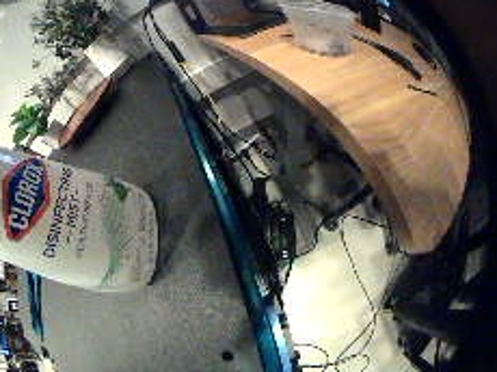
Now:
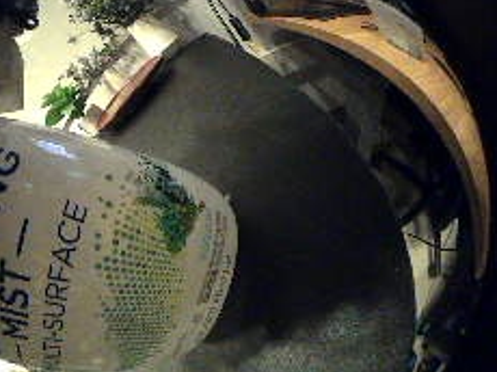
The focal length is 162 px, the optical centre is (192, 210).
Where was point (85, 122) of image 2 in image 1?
[49, 138]
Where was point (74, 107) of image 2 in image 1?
[39, 124]
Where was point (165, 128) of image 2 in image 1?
[110, 147]
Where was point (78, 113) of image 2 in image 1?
[43, 130]
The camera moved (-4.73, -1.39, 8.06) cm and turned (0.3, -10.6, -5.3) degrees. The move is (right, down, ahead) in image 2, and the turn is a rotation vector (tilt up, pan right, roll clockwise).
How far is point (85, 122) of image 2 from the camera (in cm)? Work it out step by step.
Match in image 1: (49, 138)
Lens distortion: too large to triangulate
Depth by eye ≈ 40.7 cm
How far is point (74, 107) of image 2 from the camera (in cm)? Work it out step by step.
Match in image 1: (39, 124)
Lens distortion: too large to triangulate
Depth by eye ≈ 34.2 cm
